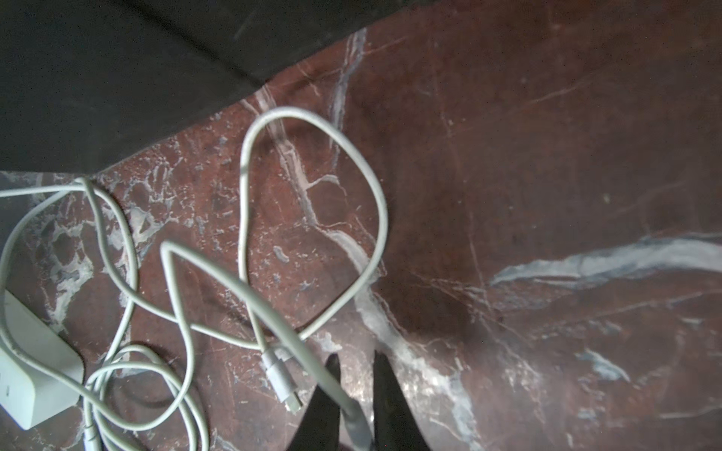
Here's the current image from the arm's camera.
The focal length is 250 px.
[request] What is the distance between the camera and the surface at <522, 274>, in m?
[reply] 0.095 m
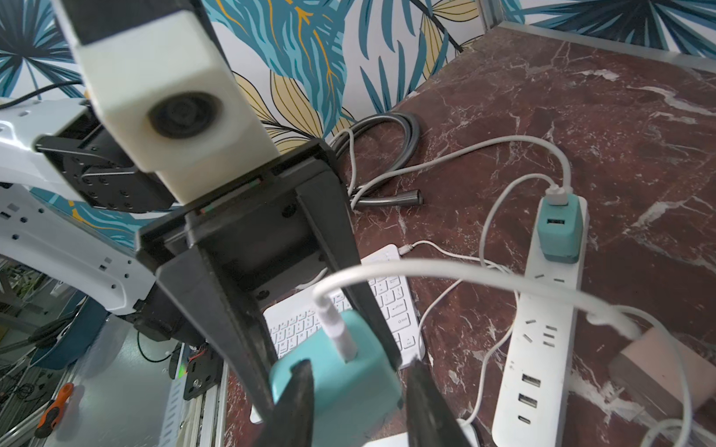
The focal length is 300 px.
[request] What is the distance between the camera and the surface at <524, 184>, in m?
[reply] 0.363 m
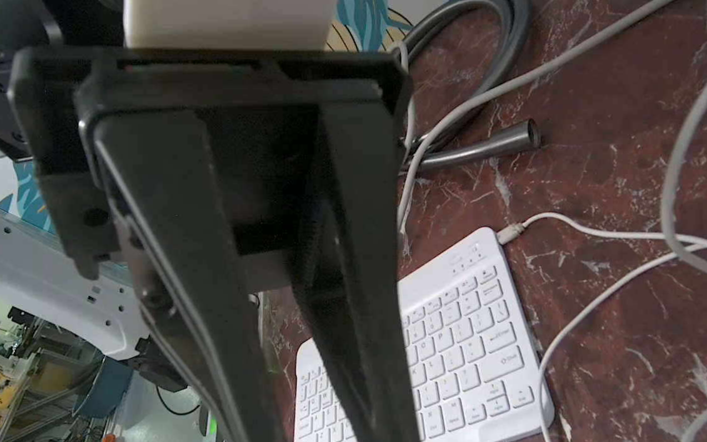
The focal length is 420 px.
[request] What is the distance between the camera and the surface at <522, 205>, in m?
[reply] 0.334 m
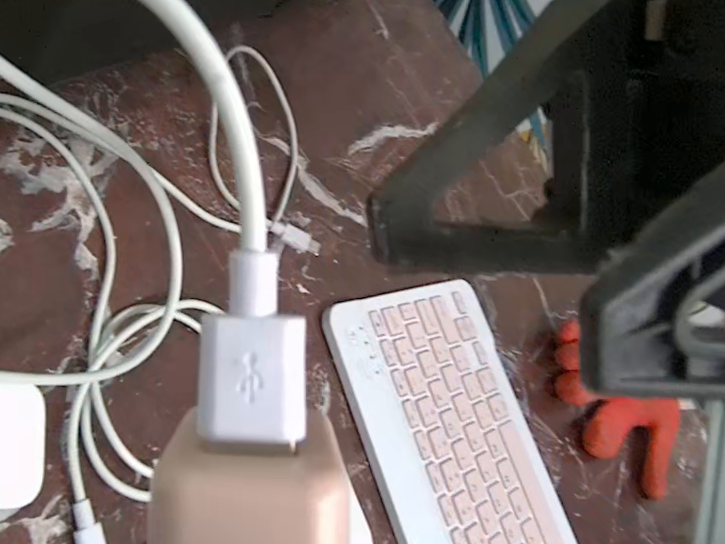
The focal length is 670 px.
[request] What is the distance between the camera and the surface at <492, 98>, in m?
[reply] 0.151 m
